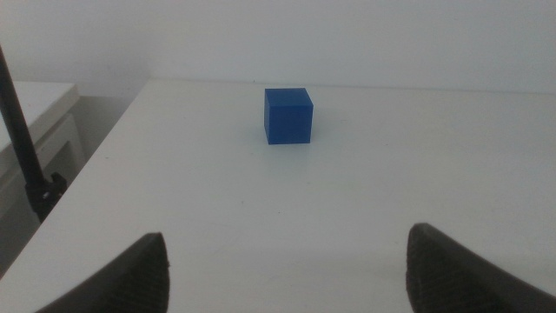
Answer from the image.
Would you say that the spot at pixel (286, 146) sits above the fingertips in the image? Yes.
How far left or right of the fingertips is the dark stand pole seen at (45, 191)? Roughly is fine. 28 centimeters left, more or less.
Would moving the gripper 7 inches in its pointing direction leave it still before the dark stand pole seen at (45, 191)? yes
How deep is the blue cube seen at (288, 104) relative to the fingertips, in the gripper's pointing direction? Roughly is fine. Approx. 33 centimeters.
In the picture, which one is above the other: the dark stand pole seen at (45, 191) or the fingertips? In the picture, the dark stand pole seen at (45, 191) is above the fingertips.
